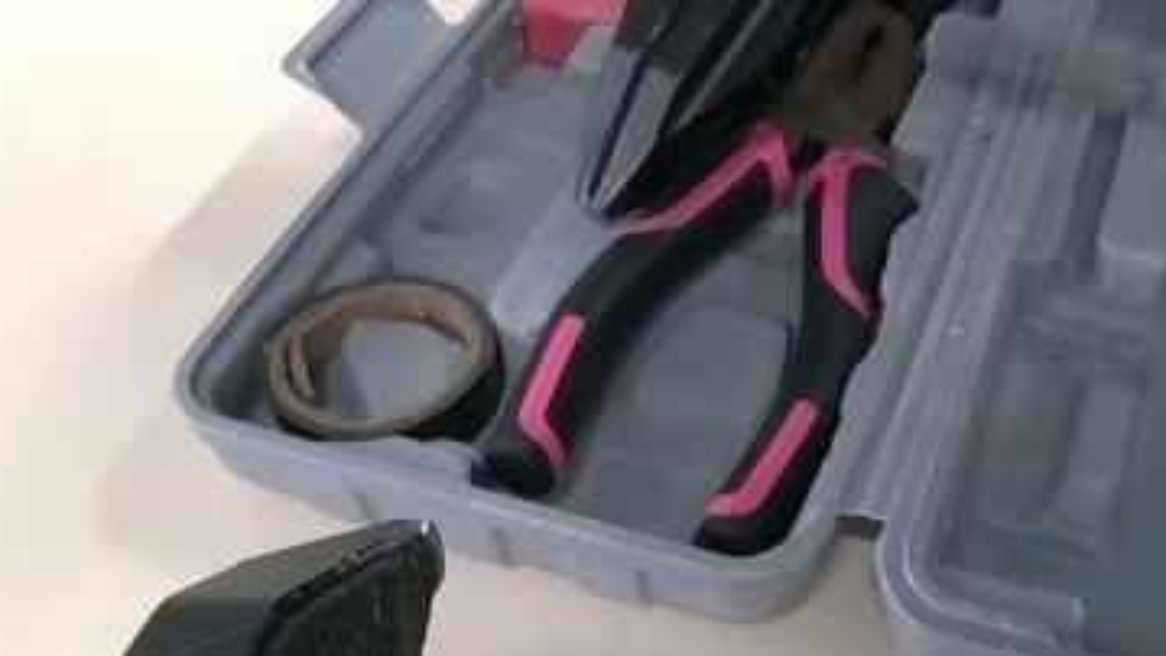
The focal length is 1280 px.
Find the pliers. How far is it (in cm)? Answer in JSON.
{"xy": [816, 144], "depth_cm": 26.8}
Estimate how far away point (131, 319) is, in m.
0.26
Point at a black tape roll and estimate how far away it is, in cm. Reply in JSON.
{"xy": [306, 345], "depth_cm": 24.5}
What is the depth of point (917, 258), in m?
0.25
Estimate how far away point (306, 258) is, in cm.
25.5
